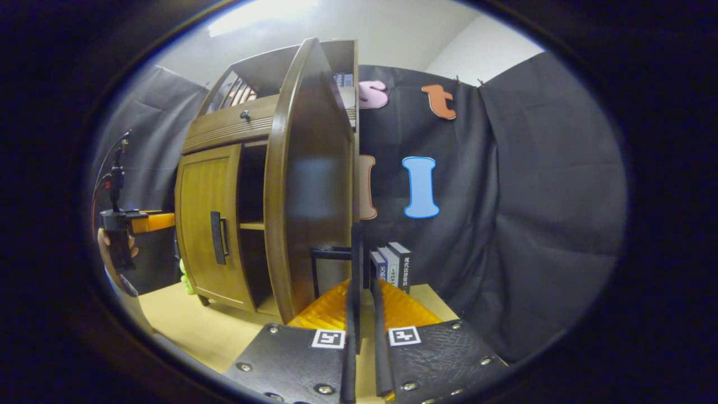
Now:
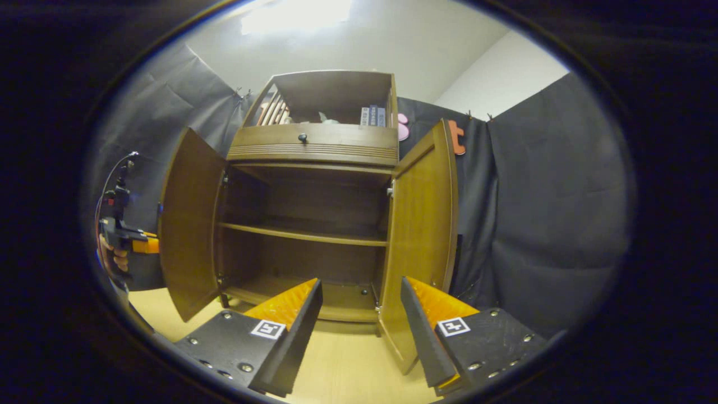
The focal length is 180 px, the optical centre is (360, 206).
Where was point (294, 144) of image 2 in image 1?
[239, 123]
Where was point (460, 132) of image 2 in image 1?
[448, 96]
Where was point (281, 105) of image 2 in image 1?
[247, 91]
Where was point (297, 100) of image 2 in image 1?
[260, 82]
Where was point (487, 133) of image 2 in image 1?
[479, 98]
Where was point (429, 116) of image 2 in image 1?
[410, 82]
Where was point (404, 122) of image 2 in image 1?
[381, 88]
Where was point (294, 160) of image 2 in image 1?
[241, 139]
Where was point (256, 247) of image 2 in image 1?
hidden
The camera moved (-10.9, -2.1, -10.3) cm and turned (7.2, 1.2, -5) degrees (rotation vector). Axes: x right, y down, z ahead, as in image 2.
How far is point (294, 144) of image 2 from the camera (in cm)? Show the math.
Same point in image 1: (239, 123)
Lens distortion: too large to triangulate
Depth ~ 46.5 cm
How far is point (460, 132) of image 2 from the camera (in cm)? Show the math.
Same point in image 1: (448, 96)
Lens distortion: too large to triangulate
Depth ~ 93.3 cm
